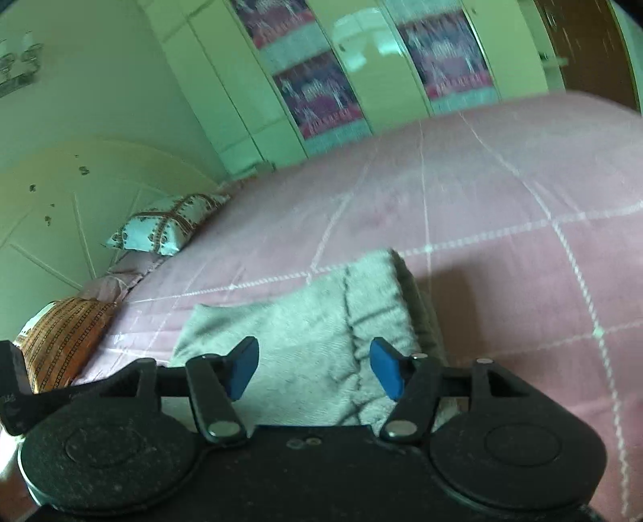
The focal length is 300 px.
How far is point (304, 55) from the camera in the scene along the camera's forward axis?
1344mm

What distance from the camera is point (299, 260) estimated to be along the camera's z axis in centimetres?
43.1

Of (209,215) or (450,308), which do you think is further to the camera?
(209,215)

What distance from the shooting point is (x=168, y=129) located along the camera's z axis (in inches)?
58.97

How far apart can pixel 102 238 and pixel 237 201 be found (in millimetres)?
652

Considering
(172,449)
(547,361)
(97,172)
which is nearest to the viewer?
(172,449)

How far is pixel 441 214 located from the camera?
1.171 feet

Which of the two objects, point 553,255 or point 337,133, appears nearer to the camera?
point 553,255

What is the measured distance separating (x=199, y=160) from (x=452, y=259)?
5.961ft

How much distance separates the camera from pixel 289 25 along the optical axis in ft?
4.056

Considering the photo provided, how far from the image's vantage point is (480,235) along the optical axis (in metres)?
0.288

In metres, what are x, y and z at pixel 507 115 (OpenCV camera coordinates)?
(0.500, -0.417, 0.584)

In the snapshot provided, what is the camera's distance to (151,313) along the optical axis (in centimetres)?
56.3

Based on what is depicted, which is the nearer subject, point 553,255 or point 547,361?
point 547,361

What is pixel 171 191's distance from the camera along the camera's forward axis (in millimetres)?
1452

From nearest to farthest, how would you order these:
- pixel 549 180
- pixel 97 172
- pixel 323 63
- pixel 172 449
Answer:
pixel 172 449 < pixel 549 180 < pixel 97 172 < pixel 323 63

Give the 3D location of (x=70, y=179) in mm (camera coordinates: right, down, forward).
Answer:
(-1074, -422, 939)

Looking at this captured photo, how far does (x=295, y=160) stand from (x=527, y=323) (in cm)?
179.2

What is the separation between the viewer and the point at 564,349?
14.8 centimetres

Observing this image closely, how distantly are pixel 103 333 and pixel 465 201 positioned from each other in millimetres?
846

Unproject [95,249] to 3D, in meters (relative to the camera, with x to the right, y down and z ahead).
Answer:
(-0.944, -0.113, 1.029)

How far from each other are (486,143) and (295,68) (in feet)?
4.479

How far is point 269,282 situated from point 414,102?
1.466 meters
